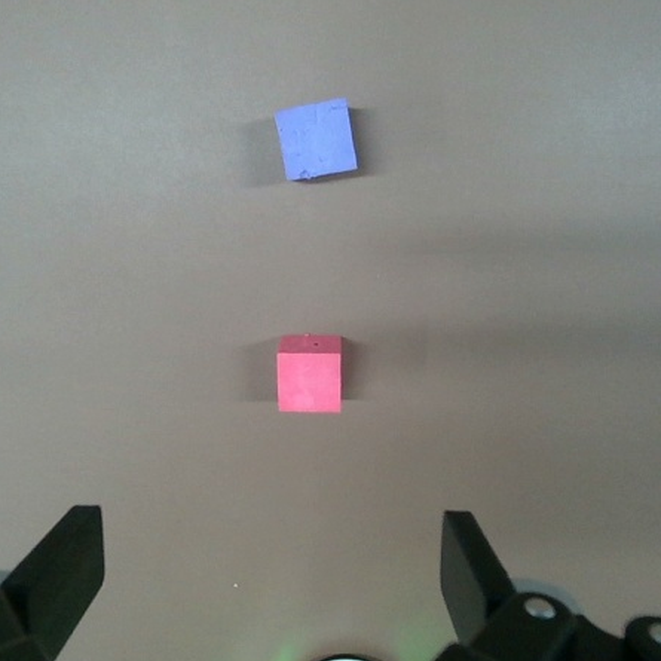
How far off are the gripper fingertips from the purple-blue cube seen at column 317, row 138? Reply in plain English.
About 39.2 cm from the purple-blue cube seen at column 317, row 138.
Work out how far the gripper fingertips are from the red-pink cube seen at column 311, row 372. Reply in plain English.
I estimate 37.8 cm.
